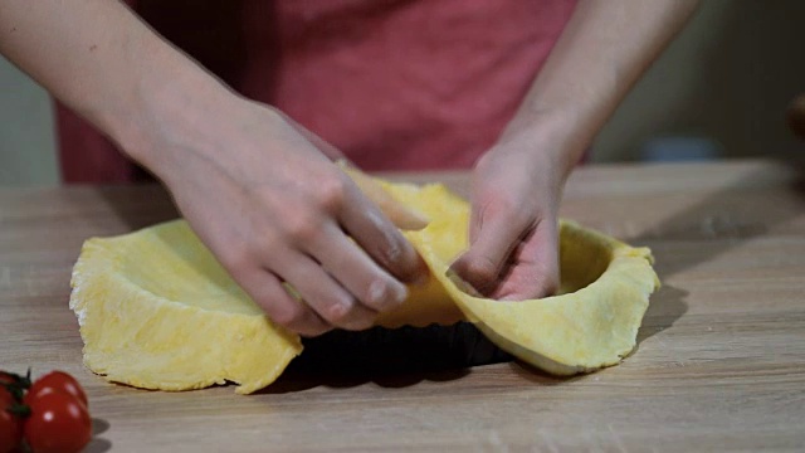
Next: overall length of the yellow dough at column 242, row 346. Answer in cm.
32.0 cm
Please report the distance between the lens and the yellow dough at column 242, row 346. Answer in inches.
36.2 in
